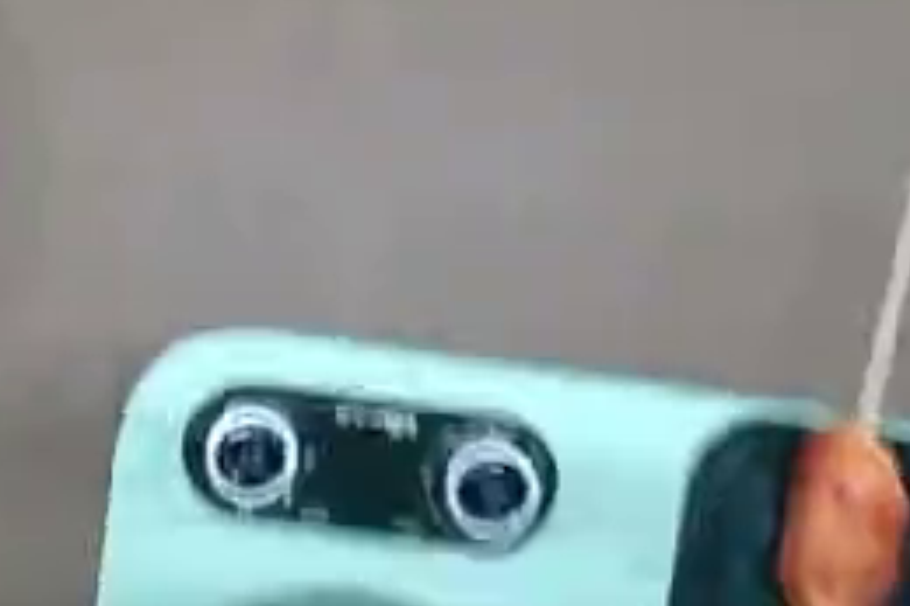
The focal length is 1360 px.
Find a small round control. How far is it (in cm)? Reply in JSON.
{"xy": [253, 453], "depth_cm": 47.3}
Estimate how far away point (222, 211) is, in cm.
53.7
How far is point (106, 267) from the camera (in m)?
0.540
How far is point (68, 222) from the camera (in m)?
0.540
